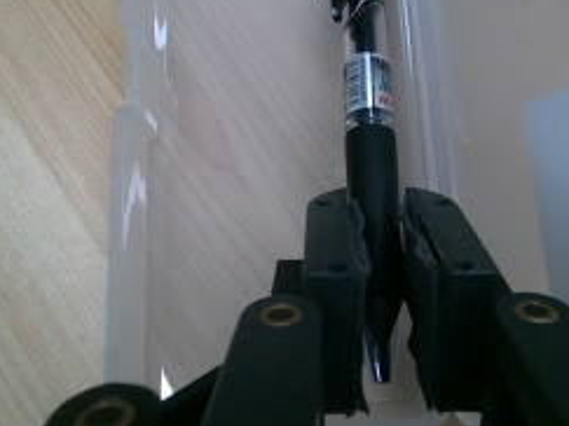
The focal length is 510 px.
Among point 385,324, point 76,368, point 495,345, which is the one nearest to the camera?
point 495,345

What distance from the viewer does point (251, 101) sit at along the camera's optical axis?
14.2 cm

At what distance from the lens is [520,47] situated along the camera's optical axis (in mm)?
143

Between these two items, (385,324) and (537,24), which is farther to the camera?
(537,24)

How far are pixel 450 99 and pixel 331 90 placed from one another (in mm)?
34

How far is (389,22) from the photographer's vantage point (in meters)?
0.15

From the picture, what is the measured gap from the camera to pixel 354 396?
77mm

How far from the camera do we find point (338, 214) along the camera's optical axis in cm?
9.2

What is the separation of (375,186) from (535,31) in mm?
87

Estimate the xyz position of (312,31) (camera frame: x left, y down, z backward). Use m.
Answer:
(-0.008, -0.053, -0.146)

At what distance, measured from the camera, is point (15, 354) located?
13.2 cm

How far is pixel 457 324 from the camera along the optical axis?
0.243ft

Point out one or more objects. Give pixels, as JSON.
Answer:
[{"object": "clear barrel", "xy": [368, 90]}]

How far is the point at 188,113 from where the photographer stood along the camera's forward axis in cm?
14.2

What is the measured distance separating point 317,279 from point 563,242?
0.09 metres

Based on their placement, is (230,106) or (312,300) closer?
(312,300)

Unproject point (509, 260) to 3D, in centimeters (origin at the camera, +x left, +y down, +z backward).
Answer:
(-6.0, 1.3, -13.1)
